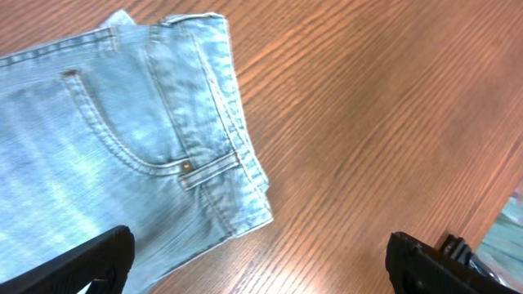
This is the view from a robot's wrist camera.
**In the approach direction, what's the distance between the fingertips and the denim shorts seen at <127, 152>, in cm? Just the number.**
11.1

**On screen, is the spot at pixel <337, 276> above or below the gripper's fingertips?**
Below

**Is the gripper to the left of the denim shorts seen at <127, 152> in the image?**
No

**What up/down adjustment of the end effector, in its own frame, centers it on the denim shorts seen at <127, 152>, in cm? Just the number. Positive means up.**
-2.1

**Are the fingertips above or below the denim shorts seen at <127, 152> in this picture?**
Below

